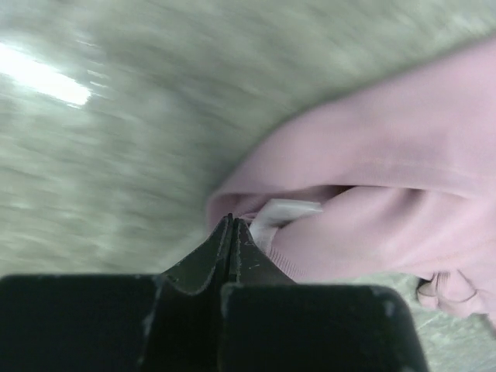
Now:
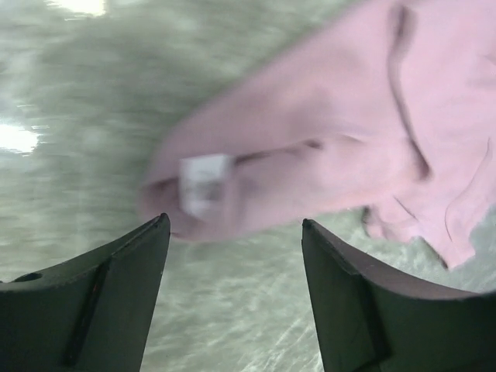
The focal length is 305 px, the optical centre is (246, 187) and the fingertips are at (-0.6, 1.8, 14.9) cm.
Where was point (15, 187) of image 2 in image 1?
[50, 141]
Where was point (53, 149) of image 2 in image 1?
[107, 107]
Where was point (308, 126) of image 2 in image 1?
[416, 170]
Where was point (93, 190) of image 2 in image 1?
[141, 166]
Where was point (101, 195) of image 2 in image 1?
[149, 175]
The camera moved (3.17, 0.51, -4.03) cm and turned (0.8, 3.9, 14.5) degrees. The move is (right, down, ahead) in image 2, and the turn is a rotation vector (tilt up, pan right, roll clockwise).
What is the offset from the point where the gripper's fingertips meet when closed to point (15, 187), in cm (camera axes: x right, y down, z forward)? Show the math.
Match in image 1: (50, 141)
Lens distortion: small, but the shift is too small to rely on once the turn is undone
Depth ≈ 16.6 cm
Right of the camera ≈ -12.8 cm
Down from the camera ≈ 0.0 cm
From the fingertips = (right, down, depth) - fingertips = (-12.8, 0.0, 16.6) - (-0.6, 1.8, 14.9) = (-12.2, -1.8, 1.7) cm
Between the fingers? no
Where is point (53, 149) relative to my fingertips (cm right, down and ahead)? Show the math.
Match in image 1: (107, 107)
Lens distortion: small, but the shift is too small to rely on once the turn is undone
Depth ≈ 16.7 cm
Right of the camera ≈ -10.8 cm
Down from the camera ≈ -2.1 cm
From the fingertips = (right, down, depth) - fingertips = (-10.8, -2.1, 16.7) - (-0.6, 1.8, 14.9) = (-10.2, -3.9, 1.8) cm
Between the fingers? no
